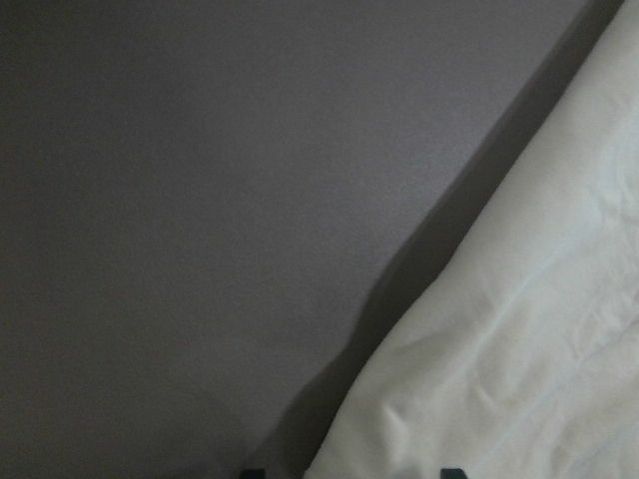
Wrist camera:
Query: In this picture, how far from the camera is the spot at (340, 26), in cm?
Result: Approx. 16.1 cm
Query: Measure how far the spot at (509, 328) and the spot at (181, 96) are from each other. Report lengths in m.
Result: Approx. 0.156 m
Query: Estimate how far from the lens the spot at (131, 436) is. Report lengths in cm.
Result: Approx. 14.1 cm
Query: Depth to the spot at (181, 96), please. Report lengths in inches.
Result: Approx. 5.5 in
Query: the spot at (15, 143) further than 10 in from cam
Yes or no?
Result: No
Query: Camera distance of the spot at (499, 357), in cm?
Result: Approx. 19.3 cm
